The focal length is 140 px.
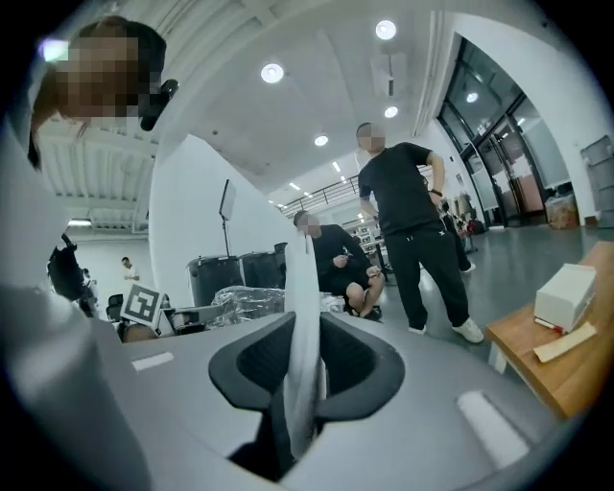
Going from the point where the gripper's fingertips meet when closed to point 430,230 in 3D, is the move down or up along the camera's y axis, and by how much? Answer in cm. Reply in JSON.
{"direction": "up", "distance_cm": 12.2}

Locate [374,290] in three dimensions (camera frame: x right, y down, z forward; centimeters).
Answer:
(56.6, 41.2, 115.4)

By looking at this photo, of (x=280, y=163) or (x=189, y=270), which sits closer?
(x=189, y=270)

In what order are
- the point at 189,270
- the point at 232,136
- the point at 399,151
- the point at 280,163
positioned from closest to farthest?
the point at 399,151
the point at 189,270
the point at 232,136
the point at 280,163

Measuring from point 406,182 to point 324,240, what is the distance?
79.2 centimetres

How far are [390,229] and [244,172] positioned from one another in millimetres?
7378

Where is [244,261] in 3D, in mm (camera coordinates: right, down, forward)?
(-1008, 293, 2124)

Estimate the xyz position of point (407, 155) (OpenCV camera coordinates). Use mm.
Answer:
(672, -595, 791)

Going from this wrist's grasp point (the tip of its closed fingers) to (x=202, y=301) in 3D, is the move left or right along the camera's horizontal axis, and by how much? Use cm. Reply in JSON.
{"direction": "left", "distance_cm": 115.2}

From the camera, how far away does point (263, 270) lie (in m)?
2.215

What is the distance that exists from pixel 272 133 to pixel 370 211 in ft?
18.516

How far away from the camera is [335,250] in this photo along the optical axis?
130.2cm

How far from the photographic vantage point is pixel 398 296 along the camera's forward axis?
1665 mm

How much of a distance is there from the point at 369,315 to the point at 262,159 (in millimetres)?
6949

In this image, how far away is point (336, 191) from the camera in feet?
20.602

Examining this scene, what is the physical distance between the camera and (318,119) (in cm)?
442.2

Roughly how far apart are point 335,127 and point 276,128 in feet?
7.508

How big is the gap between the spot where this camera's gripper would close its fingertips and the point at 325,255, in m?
1.202

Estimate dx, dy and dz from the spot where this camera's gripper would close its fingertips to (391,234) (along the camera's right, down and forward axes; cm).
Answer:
(54.1, -10.5, 75.3)

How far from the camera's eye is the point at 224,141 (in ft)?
14.313

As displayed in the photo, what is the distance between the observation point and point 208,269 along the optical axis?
1.377m

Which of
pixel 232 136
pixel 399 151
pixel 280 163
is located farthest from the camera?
pixel 280 163

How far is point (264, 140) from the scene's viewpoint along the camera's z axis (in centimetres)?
491.1

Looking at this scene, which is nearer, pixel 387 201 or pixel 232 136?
pixel 387 201

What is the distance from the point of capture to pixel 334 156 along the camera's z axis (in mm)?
6390

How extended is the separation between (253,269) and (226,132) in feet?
17.222

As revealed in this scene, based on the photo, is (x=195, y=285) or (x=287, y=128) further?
(x=287, y=128)
